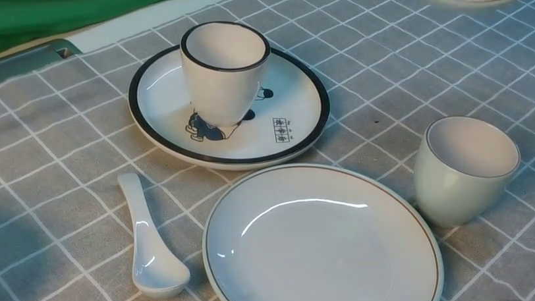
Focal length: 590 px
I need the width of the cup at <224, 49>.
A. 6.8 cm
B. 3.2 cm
A.
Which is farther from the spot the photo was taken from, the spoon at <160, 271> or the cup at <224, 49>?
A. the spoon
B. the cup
B.
